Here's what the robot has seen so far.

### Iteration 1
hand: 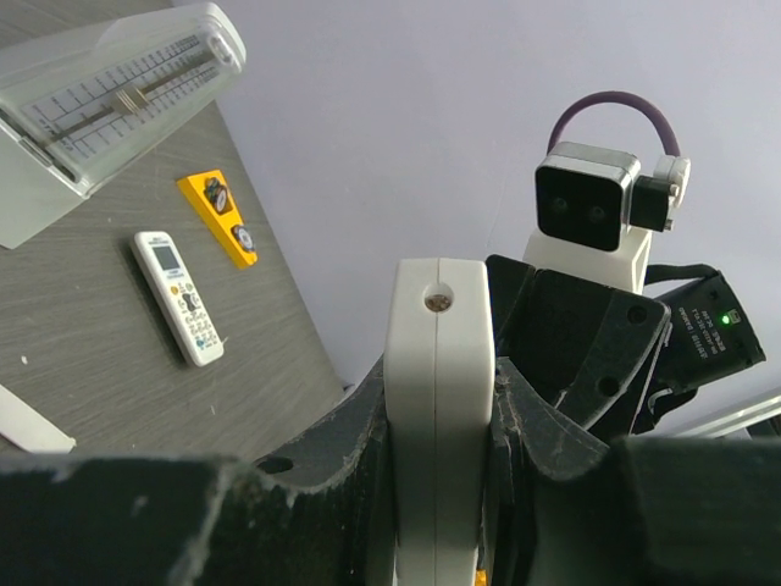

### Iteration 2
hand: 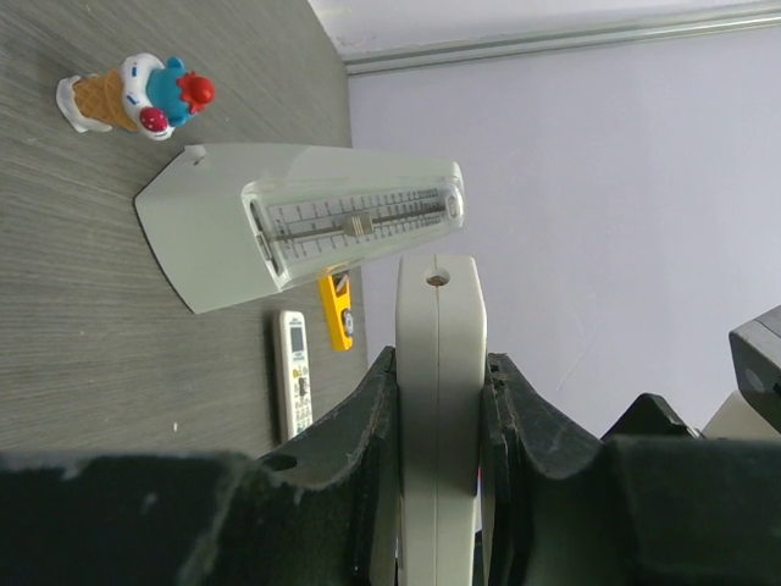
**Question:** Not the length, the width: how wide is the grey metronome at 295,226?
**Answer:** 3.9 inches

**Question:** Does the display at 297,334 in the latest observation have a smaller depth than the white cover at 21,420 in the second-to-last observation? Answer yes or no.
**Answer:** no

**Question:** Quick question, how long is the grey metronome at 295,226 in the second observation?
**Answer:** 7.7 inches

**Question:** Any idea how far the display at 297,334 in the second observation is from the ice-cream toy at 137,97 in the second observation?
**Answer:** 11.1 inches

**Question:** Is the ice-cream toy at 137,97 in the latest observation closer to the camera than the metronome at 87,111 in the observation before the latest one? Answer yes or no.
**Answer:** yes

